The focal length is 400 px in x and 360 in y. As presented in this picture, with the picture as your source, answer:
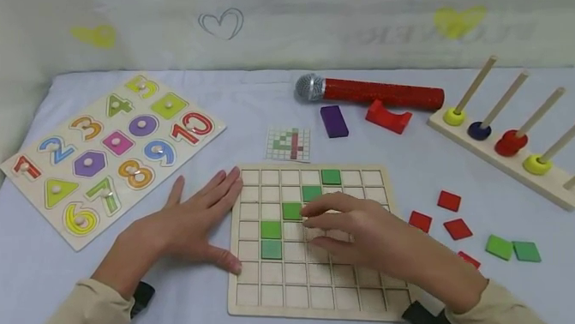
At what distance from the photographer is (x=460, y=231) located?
57.1 centimetres

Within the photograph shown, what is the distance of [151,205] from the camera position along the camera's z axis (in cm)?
57.0

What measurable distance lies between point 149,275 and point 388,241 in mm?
296

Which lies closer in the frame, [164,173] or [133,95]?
[164,173]

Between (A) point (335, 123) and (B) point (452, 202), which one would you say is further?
(A) point (335, 123)

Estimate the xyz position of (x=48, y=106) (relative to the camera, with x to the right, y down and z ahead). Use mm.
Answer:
(-434, -109, 674)

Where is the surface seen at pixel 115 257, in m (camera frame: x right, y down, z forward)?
(-0.184, 0.113, 0.432)

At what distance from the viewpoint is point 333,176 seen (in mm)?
609

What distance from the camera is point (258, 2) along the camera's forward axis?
62.3 cm

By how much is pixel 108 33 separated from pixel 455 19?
57.5cm

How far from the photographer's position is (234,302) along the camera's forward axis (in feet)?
1.669

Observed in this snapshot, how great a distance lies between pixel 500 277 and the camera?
0.543 meters

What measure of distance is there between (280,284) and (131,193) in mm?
249

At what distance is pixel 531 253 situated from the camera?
22.08 inches

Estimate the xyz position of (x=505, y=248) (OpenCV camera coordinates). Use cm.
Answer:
(26.3, 11.3, 56.2)

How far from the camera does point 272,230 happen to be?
1.834ft

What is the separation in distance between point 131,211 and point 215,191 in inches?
4.90

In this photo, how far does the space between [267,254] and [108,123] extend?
1.158 ft

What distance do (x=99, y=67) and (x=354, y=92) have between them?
18.42 inches

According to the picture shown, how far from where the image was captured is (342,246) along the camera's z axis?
47.6 cm
